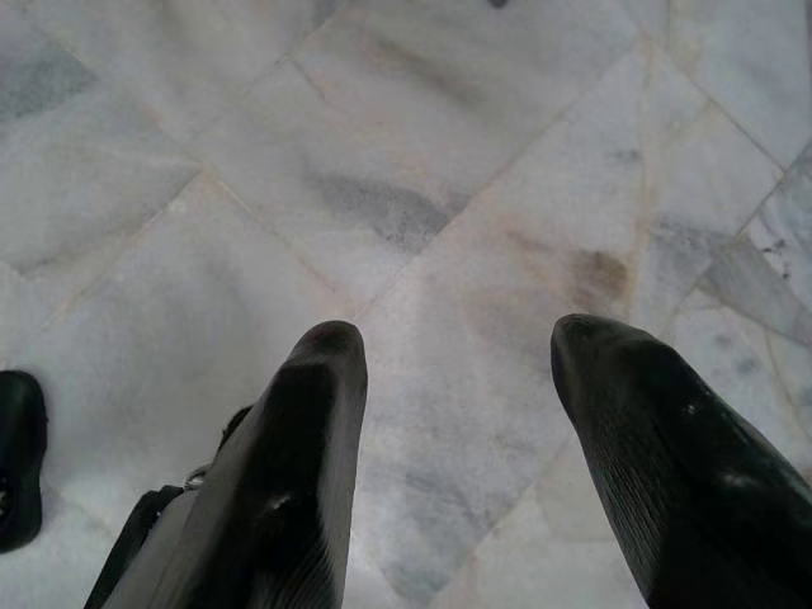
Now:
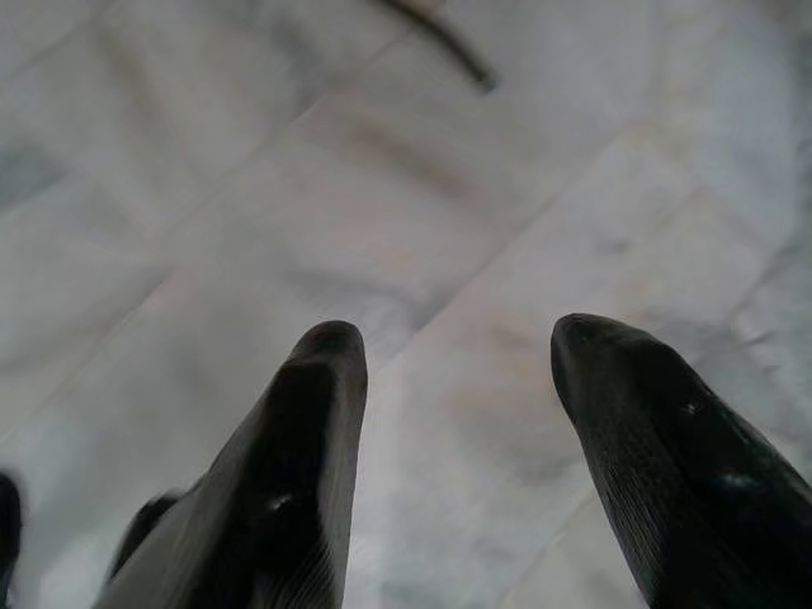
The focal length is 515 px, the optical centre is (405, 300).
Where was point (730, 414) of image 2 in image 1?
on the gripper
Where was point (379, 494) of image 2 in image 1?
[402, 386]
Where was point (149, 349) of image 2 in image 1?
[174, 246]
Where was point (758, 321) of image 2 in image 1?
[770, 230]
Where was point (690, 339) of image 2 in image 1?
[703, 247]
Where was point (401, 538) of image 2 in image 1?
[424, 429]
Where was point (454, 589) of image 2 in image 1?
[477, 478]
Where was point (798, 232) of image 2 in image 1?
[810, 143]
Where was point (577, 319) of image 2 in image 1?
on the gripper
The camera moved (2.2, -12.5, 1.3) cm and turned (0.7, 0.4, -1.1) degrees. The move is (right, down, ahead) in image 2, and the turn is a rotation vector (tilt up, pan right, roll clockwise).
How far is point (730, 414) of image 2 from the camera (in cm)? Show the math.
Match in image 1: it moves with the camera, so can't triangulate
Depth ≈ 6.3 cm
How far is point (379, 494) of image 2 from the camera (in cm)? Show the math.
Match in image 1: (402, 386)
Lens distortion: small
Corrected for the turn = (402, 386) rotated by (-0.7, -0.4, 1.1) degrees = (397, 392)
Disparity in y = 392 - 494 = -102 px
Pixels from centre = 392 - 300 = 92 px
Depth = (focal length × move down - pixels from centre × move ahead) / disparity = (515 × (-12.5) - 92 × 1.3) / (-102) = (-6437.5 - 119.6) / (-102) = -6557.1 / (-102) = 64.3 cm
